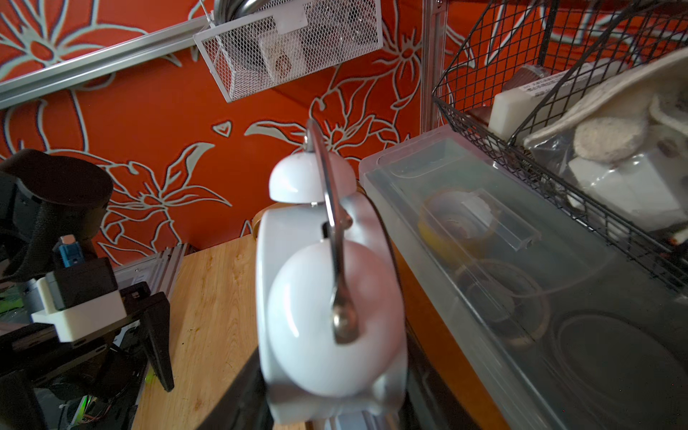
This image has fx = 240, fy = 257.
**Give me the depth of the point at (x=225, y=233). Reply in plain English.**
The range from the camera to the point at (x=225, y=233) is 71.3 cm.

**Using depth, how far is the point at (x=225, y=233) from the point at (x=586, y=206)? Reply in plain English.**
The point at (x=225, y=233) and the point at (x=586, y=206) sit about 74.5 cm from each other.

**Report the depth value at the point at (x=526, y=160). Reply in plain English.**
The point at (x=526, y=160) lies at roughly 17.8 cm from the camera.

